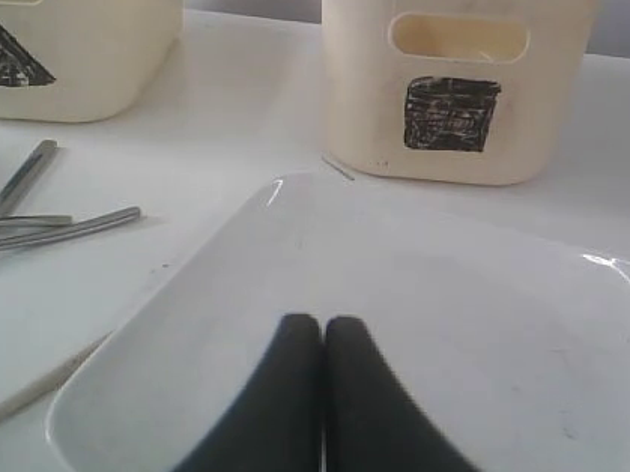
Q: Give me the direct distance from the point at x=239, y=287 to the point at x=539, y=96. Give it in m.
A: 0.212
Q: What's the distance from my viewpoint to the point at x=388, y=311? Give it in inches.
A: 15.5
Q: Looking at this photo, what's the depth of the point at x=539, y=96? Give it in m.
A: 0.444
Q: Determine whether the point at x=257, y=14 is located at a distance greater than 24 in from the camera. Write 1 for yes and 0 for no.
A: 1
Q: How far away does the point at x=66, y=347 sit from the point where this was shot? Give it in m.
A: 0.370
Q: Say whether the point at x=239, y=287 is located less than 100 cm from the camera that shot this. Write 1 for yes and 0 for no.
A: 1
